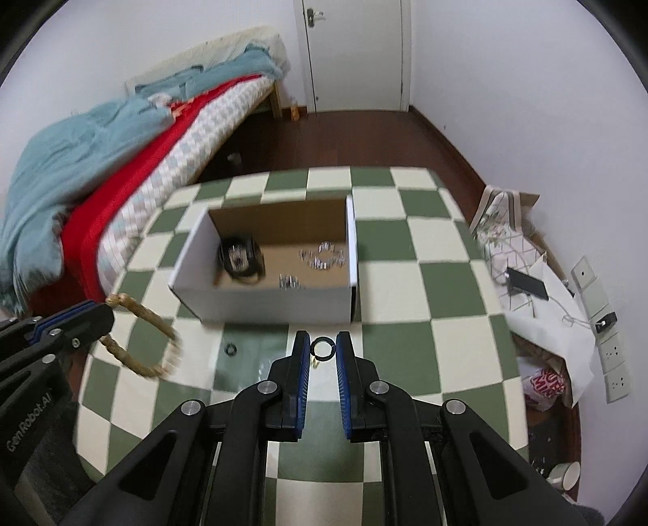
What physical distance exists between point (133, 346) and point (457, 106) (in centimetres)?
169.9

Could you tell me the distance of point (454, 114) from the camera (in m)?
1.125

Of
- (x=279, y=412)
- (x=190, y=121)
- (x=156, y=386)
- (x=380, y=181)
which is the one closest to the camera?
(x=279, y=412)

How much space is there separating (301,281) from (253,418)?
0.746ft

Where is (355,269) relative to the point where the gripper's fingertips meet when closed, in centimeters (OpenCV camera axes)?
(2.6, -4.1, 7.2)

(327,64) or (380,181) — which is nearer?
(380,181)

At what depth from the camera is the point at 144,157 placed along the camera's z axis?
0.529 m

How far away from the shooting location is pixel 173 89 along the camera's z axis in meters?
1.318

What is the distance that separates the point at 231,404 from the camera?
0.067 metres

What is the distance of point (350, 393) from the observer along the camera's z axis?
0.236ft

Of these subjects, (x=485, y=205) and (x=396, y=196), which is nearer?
(x=396, y=196)

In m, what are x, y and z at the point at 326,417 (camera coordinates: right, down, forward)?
(0.003, 0.126, 0.196)

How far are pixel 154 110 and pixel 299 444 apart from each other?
1.054 m

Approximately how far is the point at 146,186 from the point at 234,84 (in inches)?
46.25

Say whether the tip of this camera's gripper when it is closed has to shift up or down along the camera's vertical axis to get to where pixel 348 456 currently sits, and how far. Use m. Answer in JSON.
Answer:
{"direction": "down", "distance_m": 0.119}

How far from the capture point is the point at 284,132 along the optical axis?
1631 millimetres

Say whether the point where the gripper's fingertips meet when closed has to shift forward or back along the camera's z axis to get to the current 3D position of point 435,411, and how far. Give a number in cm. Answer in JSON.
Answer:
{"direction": "back", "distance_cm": 6.7}

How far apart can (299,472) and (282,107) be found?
7.834 ft

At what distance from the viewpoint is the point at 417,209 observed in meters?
0.346

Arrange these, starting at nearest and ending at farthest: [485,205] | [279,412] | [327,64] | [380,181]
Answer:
[279,412] → [380,181] → [485,205] → [327,64]

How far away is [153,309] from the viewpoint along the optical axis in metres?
0.276

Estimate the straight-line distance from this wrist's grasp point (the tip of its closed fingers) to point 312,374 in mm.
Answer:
108

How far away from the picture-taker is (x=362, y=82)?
164.9cm

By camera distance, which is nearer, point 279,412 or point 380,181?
point 279,412

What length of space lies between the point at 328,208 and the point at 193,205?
28.4cm

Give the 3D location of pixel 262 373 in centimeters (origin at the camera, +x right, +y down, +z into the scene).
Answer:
(-5.8, 9.5, 22.4)

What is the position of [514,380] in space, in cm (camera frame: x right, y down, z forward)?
(20.2, 11.2, 18.7)
